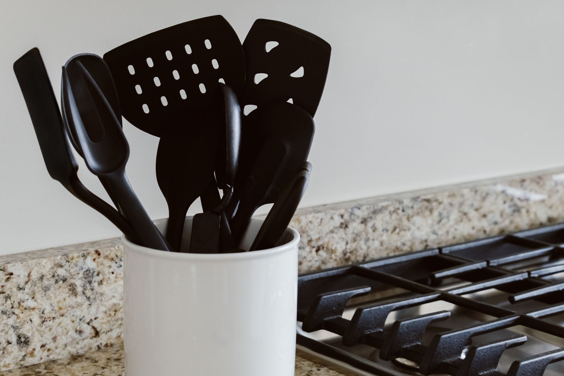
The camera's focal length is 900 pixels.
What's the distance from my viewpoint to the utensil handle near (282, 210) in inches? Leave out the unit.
26.7
